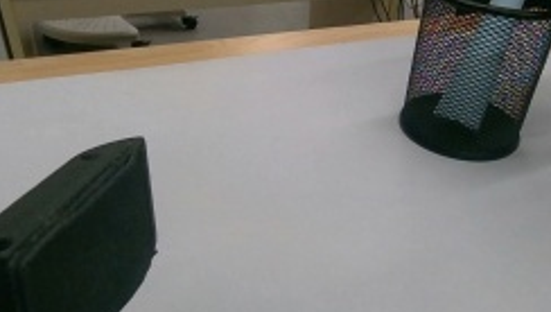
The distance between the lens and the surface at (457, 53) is 10.8 in.
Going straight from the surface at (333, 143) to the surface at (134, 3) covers 48.2 in.
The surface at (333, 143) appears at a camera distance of 12.2 in.
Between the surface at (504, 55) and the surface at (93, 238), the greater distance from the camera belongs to the surface at (504, 55).
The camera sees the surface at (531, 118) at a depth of 13.7 in.
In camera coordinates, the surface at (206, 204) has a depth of 10.2 in.
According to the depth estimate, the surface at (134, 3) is 54.3 in from the camera.
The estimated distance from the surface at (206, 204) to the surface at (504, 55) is 7.2 in.
